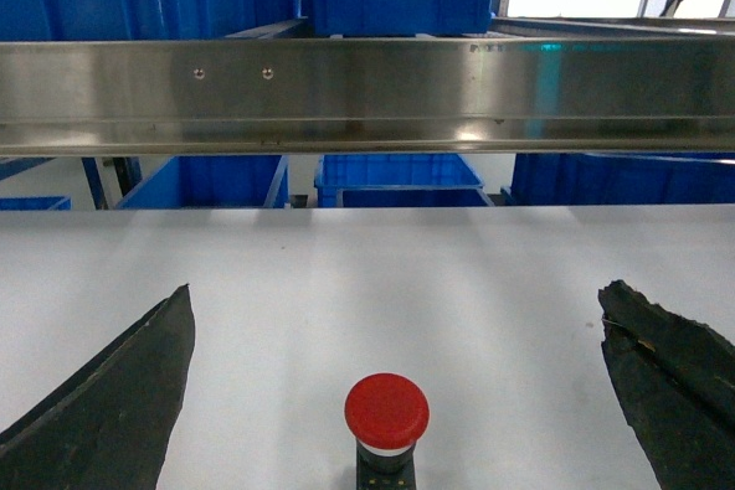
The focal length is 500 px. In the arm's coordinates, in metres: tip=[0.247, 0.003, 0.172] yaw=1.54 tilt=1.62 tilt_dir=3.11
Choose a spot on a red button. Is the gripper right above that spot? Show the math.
Red button: pixel (386, 411)
Spot straight below the gripper: below the picture
Error right in the picture: about 0.009 m
Error up in the picture: about 0.080 m
Picture right, in the arm's axes = (cos(yaw), sin(yaw)) = (cos(1.54), sin(1.54)) = (0.031, 1.000)
Picture up, in the arm's axes = (-sin(yaw), cos(yaw)) = (-1.000, 0.031)
Move = error right * picture right + error up * picture up = 0.009 * (0.031, 1.000) + 0.080 * (-1.000, 0.031) = (-0.080, 0.011) m
New position = tip + move = (0.247, 0.003) + (-0.080, 0.011) = (0.167, 0.014) m
Distance to move = sqrt((-0.080)^2 + 0.011^2) = 0.081 m
Lined up (within 0.02 m)? 0.081 >= 0.02, so no
